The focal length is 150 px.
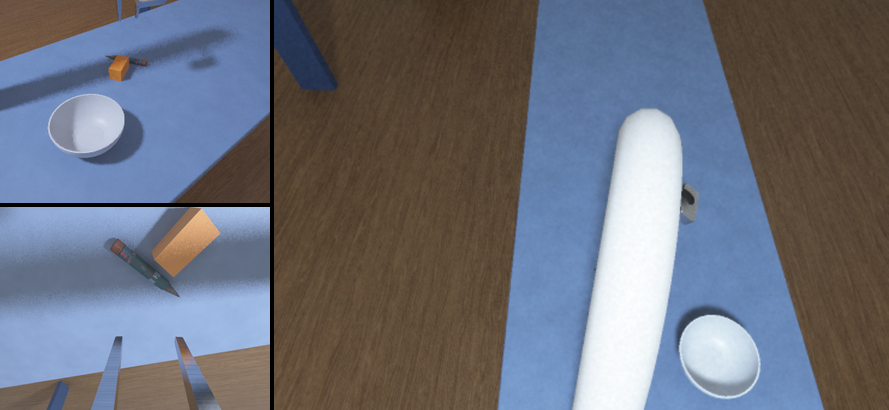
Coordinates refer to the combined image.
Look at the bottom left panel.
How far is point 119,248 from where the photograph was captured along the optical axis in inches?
7.34

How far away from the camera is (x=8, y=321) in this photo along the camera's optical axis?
28.0 cm

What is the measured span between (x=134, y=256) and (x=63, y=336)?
0.723 feet

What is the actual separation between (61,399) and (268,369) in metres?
2.345

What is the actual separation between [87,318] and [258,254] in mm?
284

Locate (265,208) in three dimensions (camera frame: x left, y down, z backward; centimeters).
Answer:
(-15.4, -11.8, -17.6)

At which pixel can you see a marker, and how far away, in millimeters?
(141, 266), 200 millimeters

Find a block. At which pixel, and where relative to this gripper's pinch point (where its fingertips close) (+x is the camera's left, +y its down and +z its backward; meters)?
[184,240], offset (-0.044, -0.098, -0.045)

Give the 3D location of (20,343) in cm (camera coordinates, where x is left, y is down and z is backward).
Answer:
(24.4, 7.5, -31.7)

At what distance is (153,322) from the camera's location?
28.0cm

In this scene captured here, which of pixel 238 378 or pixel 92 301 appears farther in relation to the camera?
pixel 238 378

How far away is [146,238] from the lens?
195 mm

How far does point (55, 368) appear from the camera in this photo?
36.9 centimetres

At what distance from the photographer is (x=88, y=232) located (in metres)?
0.192

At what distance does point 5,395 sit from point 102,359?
2591mm

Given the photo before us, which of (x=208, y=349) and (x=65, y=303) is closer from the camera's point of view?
(x=65, y=303)

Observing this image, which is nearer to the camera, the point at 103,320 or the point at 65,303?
the point at 65,303

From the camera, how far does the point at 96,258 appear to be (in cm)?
21.0

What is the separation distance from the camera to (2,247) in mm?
202
